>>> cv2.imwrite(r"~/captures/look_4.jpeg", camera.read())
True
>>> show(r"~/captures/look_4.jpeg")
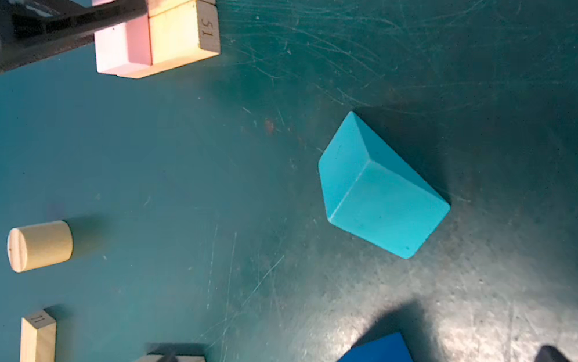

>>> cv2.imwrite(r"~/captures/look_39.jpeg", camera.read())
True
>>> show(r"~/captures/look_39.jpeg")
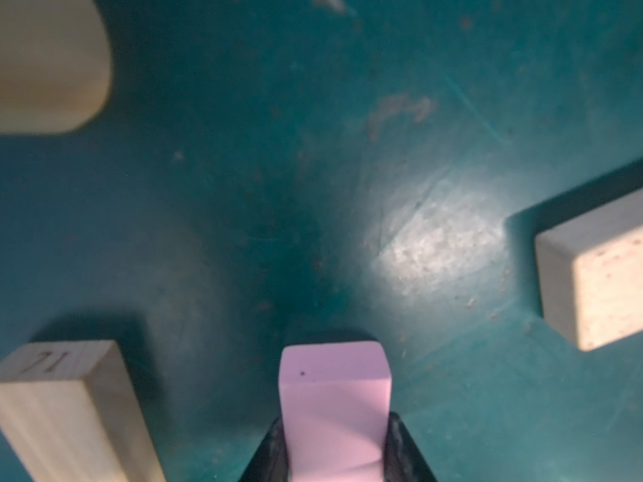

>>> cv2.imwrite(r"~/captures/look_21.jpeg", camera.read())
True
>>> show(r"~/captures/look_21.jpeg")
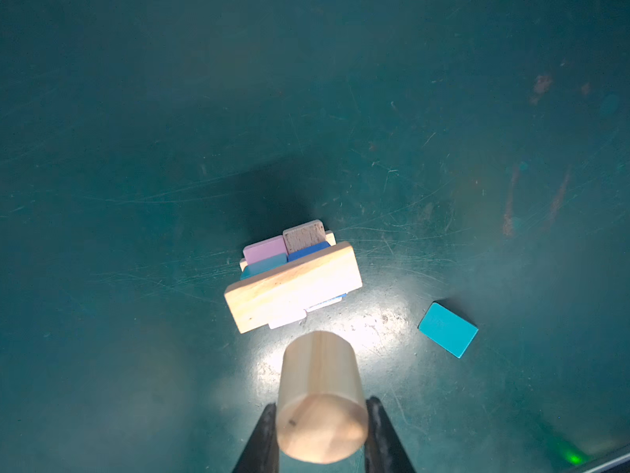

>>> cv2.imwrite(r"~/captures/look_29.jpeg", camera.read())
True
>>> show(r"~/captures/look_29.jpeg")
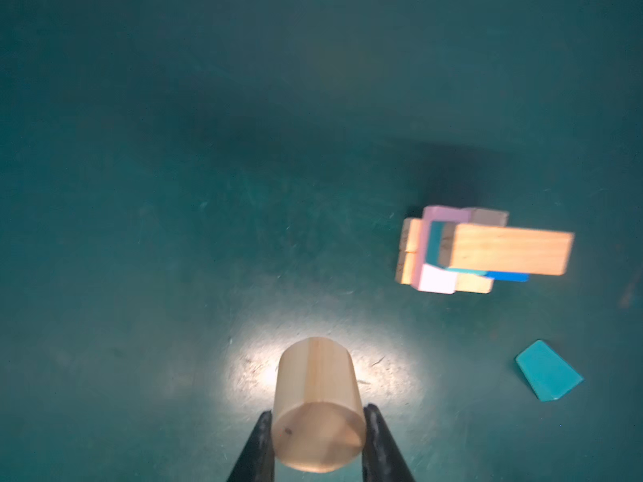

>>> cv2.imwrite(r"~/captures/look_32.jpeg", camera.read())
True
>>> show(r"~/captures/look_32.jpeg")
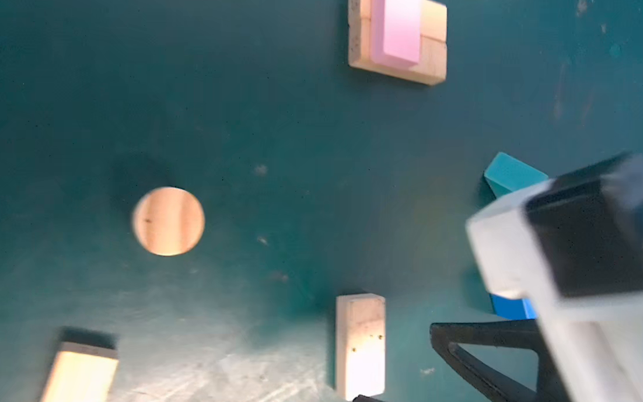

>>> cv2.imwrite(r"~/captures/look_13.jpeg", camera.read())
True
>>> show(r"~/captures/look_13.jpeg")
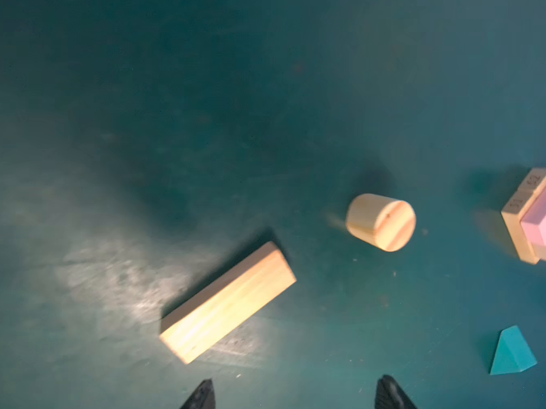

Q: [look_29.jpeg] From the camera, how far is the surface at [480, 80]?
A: about 0.227 meters
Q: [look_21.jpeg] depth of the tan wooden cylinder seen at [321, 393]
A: about 0.080 meters
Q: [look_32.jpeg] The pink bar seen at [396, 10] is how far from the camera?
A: about 0.245 meters
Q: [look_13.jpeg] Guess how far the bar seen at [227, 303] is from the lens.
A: about 0.145 meters
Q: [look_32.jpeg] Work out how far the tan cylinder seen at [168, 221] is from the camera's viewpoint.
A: about 0.178 meters
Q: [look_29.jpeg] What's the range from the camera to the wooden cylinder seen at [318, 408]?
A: about 0.079 meters
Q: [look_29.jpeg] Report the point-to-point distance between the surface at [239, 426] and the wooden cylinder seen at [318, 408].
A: about 0.205 meters
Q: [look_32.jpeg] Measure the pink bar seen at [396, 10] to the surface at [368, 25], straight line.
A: about 0.019 meters
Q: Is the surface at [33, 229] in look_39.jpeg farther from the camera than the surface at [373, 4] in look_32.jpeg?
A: nope
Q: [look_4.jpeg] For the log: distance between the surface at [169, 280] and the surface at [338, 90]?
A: about 0.160 meters
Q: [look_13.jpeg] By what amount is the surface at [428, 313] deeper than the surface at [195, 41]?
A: about 0.092 meters
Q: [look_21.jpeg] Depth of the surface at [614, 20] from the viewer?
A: about 0.222 meters
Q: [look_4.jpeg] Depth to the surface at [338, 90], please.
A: about 0.173 meters
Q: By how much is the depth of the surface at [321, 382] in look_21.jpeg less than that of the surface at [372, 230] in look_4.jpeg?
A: 0.068 meters
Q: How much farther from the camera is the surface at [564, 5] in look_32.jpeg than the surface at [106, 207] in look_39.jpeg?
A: 0.314 meters
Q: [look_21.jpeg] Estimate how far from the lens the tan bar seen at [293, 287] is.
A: about 0.148 meters
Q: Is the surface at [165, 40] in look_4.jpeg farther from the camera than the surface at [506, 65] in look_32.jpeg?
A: nope
